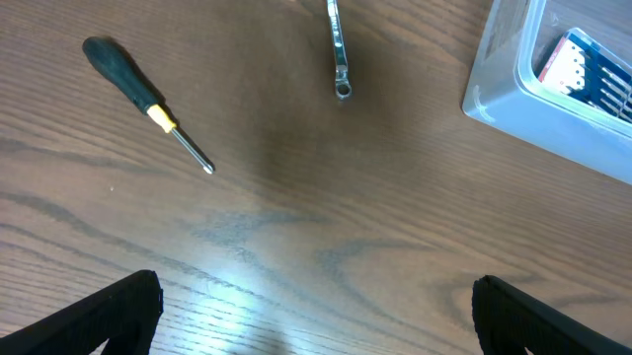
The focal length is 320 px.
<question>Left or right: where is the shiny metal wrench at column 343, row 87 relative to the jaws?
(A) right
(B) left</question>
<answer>A</answer>
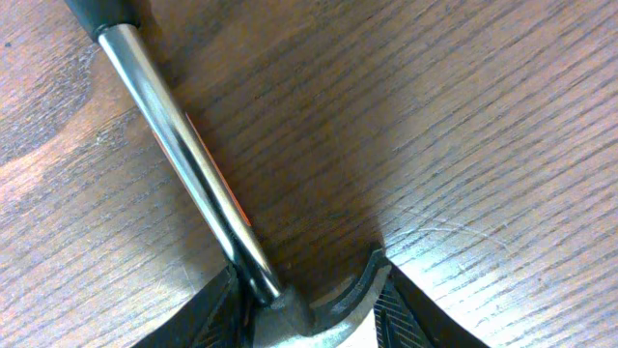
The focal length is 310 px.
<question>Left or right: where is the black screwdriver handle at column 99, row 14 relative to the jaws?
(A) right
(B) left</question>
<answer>B</answer>
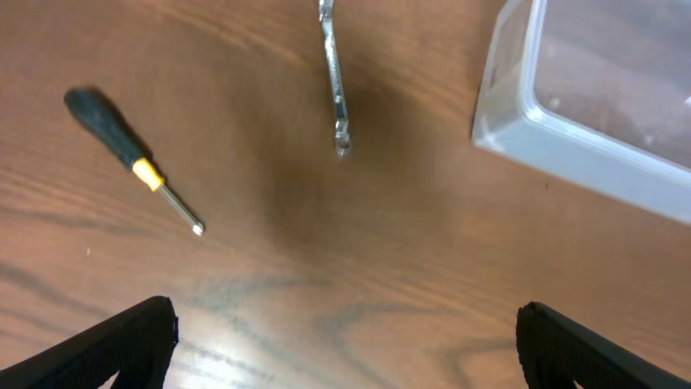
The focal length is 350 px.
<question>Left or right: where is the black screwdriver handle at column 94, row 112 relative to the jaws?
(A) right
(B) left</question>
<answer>B</answer>
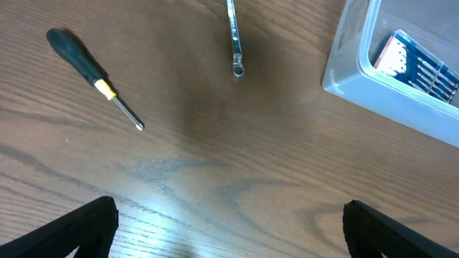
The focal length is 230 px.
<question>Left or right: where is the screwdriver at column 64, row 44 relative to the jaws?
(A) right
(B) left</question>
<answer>B</answer>
